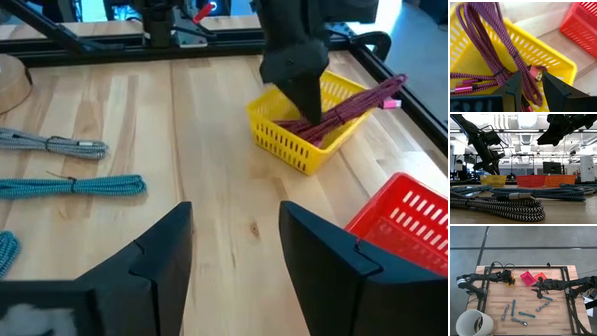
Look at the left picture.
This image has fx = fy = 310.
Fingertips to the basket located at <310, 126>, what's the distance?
The gap is 0.285 m.
